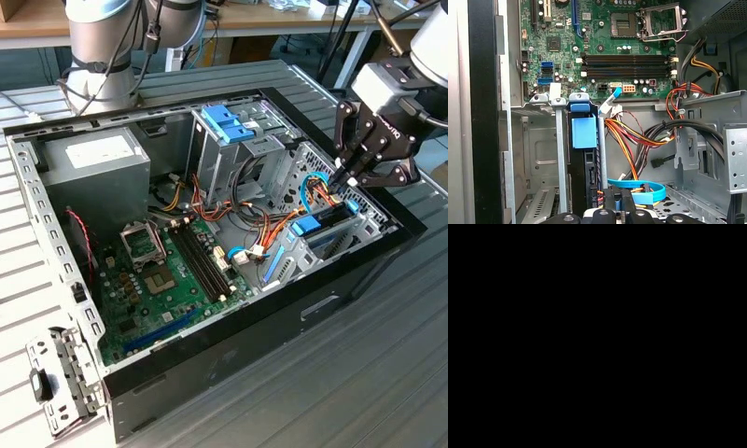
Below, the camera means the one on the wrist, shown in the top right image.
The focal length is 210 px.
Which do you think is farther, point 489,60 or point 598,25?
point 598,25

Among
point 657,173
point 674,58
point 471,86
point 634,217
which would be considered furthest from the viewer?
point 657,173

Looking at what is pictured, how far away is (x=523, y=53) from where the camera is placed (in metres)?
0.31

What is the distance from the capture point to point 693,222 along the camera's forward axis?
10.0cm

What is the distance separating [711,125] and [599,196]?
173 millimetres

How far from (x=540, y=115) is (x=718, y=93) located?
0.30 meters

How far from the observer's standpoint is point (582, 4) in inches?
13.20

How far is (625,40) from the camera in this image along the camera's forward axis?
340mm

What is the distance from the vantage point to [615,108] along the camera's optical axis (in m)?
0.33

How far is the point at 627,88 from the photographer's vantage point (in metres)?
0.32

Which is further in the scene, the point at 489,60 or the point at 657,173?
the point at 657,173

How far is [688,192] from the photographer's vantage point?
31.5 centimetres

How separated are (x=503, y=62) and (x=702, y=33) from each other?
0.959 ft

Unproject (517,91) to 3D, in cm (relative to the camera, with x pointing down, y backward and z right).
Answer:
(-2.8, -29.0, -10.9)

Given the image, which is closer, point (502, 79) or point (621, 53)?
point (502, 79)

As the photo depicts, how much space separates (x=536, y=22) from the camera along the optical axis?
0.32m

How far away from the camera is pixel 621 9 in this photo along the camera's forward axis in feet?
1.12

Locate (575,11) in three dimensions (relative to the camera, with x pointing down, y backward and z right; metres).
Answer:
(-0.153, -0.326, -0.033)

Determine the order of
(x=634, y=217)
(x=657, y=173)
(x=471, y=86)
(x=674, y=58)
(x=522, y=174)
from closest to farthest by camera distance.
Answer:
1. (x=634, y=217)
2. (x=471, y=86)
3. (x=522, y=174)
4. (x=674, y=58)
5. (x=657, y=173)

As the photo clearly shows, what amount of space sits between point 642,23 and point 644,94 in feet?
0.37

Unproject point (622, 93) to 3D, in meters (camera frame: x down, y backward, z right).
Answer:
(-0.028, -0.333, 0.040)

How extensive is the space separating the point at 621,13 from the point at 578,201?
0.29 meters

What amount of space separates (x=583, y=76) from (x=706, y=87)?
0.21 metres
